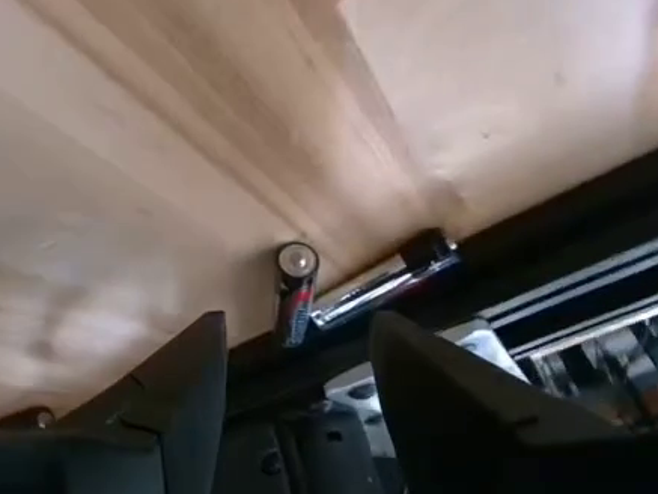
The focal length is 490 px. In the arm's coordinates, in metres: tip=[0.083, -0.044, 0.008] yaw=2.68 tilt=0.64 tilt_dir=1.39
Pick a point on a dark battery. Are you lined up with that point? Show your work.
Dark battery: pixel (294, 289)
Where the gripper would land if lowered vertically: (287, 262)
Error right in the picture ≈ 0.002 m
Error up in the picture ≈ -0.008 m
Picture right, in the arm's axes = (cos(yaw), sin(yaw)) = (cos(2.68), sin(2.68)) = (-0.895, 0.445)
Picture up, in the arm's axes = (-sin(yaw), cos(yaw)) = (-0.445, -0.895)
Move = error right · picture right + error up · picture up = 0.002 · (-0.895, 0.445) + (-0.008) · (-0.445, -0.895) = (0.002, 0.008) m
Target = tip + move = (0.083, -0.044) + (0.002, 0.008) = (0.085, -0.036) m
Distance to move = √(0.002² + 0.008²) = 0.008 m
Lined up (within 0.02 m)? 0.008 < 0.02, so yes
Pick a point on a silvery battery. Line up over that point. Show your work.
Silvery battery: pixel (389, 282)
Where the gripper would land if lowered vertically: (287, 262)
Error right in the picture ≈ 0.028 m
Error up in the picture ≈ -0.013 m
Picture right, in the arm's axes = (cos(yaw), sin(yaw)) = (cos(2.68), sin(2.68)) = (-0.895, 0.445)
Picture up, in the arm's axes = (-sin(yaw), cos(yaw)) = (-0.445, -0.895)
Move = error right · picture right + error up · picture up = 0.028 · (-0.895, 0.445) + (-0.013) · (-0.445, -0.895) = (-0.019, 0.024) m
Target = tip + move = (0.083, -0.044) + (-0.019, 0.024) = (0.064, -0.020) m
Distance to move = √((-0.019)² + 0.024²) = 0.031 m
Lined up to begin with (within 0.02 m)? 0.031 ≥ 0.02, so no
